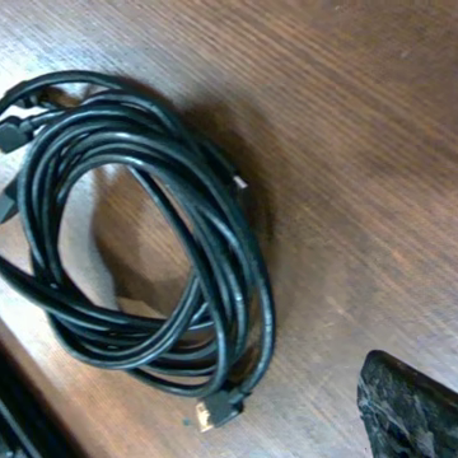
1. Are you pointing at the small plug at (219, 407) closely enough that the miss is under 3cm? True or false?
false
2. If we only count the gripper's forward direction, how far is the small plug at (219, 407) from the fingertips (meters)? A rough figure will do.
0.06
